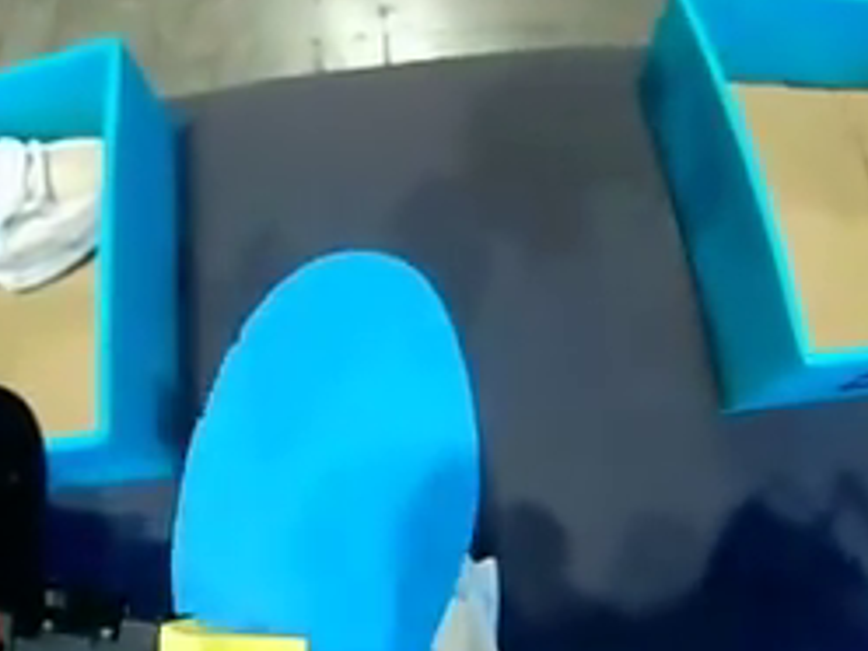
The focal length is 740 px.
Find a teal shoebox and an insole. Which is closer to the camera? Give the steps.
Teal shoebox: at (761, 260), depth: about 39.9 cm
Insole: at (327, 516), depth: about 21.1 cm
Compare the depths: 21.1 < 39.9
Closer: insole
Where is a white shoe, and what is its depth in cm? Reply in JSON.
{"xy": [5, 215], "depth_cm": 50.6}
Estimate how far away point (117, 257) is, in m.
0.44
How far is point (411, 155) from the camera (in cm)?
56.7
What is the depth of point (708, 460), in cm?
49.8
